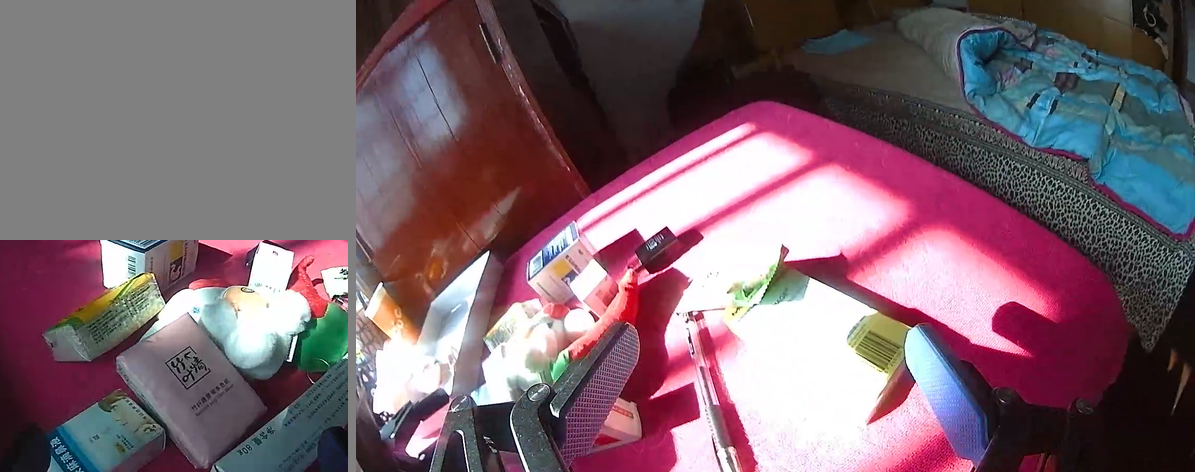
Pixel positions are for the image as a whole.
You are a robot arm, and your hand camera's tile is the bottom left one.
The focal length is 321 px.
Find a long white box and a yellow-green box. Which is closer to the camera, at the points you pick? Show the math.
Long white box: pixel (302, 429), depth ≈ 14.2 cm
Yellow-green box: pixel (104, 318), depth ≈ 19.2 cm
Compare the depths: 14.2 < 19.2
Closer to the camera: long white box
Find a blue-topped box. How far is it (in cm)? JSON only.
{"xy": [149, 247], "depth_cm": 24.4}
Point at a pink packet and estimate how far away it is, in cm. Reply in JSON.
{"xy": [190, 388], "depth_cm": 16.2}
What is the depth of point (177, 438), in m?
0.155
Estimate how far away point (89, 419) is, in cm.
15.8
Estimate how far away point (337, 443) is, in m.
0.092
